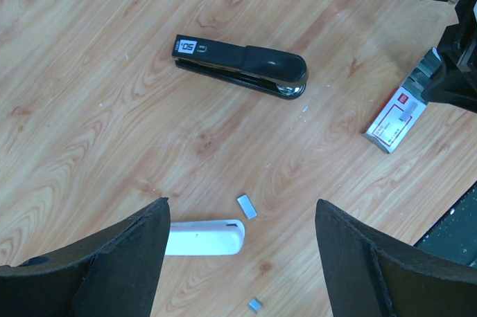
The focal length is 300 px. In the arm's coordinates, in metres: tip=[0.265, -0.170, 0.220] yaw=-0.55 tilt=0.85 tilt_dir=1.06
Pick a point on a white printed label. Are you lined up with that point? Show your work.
White printed label: pixel (186, 46)
Spot straight below the gripper: (250, 176)
Error right in the image ≈ -0.067 m
Error up in the image ≈ 0.138 m
Image right, in the arm's axes = (cos(yaw), sin(yaw)) = (cos(-0.55), sin(-0.55)) = (0.853, -0.523)
Image up, in the arm's axes = (-sin(yaw), cos(yaw)) = (0.523, 0.853)
Move = error right × image right + error up × image up = -0.067 × (0.853, -0.523) + 0.138 × (0.523, 0.853) = (0.015, 0.153) m
Target = tip + move = (0.265, -0.170) + (0.015, 0.153) = (0.280, -0.017) m
Distance to move = √(0.015² + 0.153²) = 0.154 m
Lined up (within 0.02 m)? 0.154 ≥ 0.02, so no
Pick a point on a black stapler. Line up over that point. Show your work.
Black stapler: pixel (268, 70)
Spot straight below the gripper: (250, 176)
Error right in the image ≈ 0.018 m
Error up in the image ≈ 0.107 m
Image right, in the arm's axes = (cos(yaw), sin(yaw)) = (cos(-0.55), sin(-0.55)) = (0.853, -0.523)
Image up, in the arm's axes = (-sin(yaw), cos(yaw)) = (0.523, 0.853)
Move = error right × image right + error up × image up = 0.018 × (0.853, -0.523) + 0.107 × (0.523, 0.853) = (0.071, 0.082) m
Target = tip + move = (0.265, -0.170) + (0.071, 0.082) = (0.336, -0.088) m
Distance to move = √(0.071² + 0.082²) = 0.108 m
Already lined up (within 0.02 m)? 0.108 ≥ 0.02, so no
